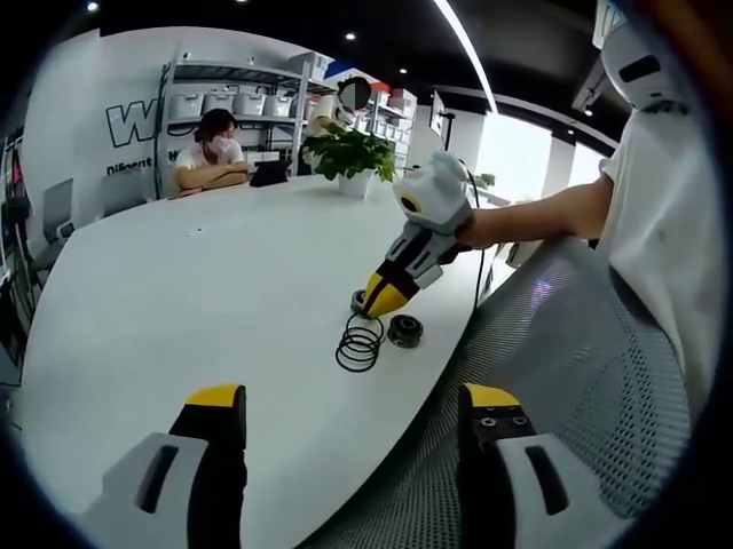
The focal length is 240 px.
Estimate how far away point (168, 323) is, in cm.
23.8
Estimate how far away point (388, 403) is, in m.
0.208
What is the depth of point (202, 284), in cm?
32.2
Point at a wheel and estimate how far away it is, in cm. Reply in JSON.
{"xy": [404, 332], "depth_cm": 27.3}
